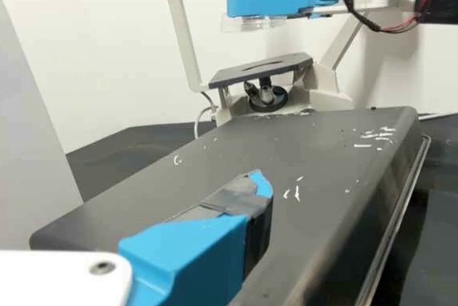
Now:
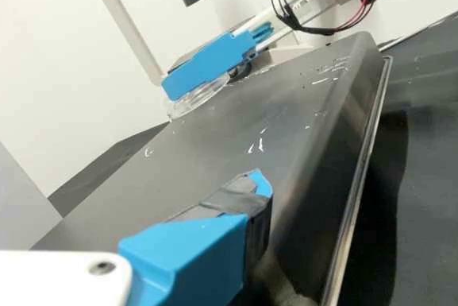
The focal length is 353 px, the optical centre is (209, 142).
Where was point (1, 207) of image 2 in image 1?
[33, 173]
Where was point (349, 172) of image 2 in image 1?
[375, 244]
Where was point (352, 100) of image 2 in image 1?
[391, 174]
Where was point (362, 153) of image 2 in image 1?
[389, 227]
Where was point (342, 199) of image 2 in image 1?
[364, 270]
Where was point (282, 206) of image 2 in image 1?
[317, 266]
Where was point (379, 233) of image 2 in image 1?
[381, 305]
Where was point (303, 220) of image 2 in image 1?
[331, 284]
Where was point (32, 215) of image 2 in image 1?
[56, 187]
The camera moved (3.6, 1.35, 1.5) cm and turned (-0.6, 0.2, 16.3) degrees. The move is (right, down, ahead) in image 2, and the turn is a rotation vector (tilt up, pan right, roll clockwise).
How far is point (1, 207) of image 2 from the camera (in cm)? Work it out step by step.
Same point in image 1: (33, 173)
Lens distortion: too large to triangulate
Depth by eye ≈ 34.8 cm
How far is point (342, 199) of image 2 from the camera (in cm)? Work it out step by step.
Same point in image 1: (364, 270)
Lens distortion: small
With the camera's turn undone = (364, 270) rotated by (0.6, -0.2, -16.3) degrees = (391, 218)
Shift in x = 391 - 342 = 49 px
Pixels from centre = 391 - 209 = 182 px
Depth = (focal length × move right - pixels from centre × move ahead) / shift = (353 × 3.6 - 182 × 1.5) / 49 = (1270.8 - 273) / 49 = 997.8 / 49 = 20.4 cm
